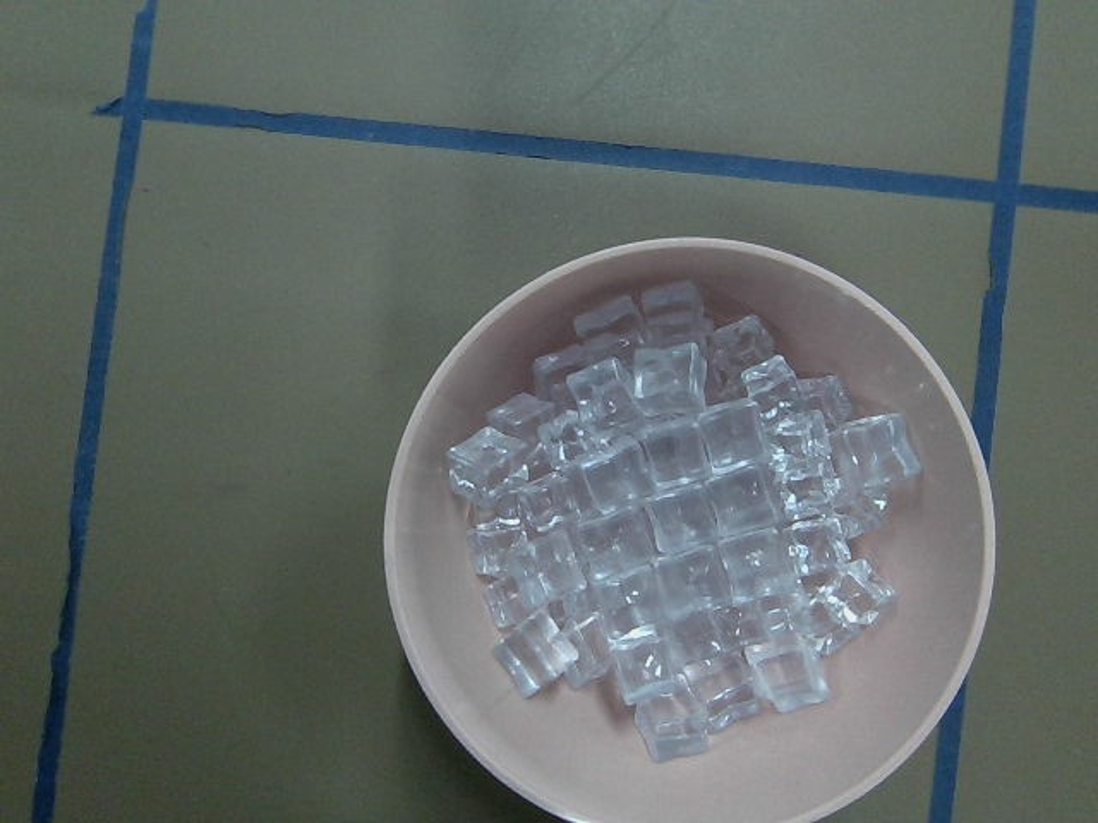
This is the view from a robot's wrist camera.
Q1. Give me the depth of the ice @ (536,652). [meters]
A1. 0.31 m

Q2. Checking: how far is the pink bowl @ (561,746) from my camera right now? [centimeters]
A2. 30 cm

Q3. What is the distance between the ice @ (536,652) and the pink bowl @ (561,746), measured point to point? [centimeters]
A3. 4 cm

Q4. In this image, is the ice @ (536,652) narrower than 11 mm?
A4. No

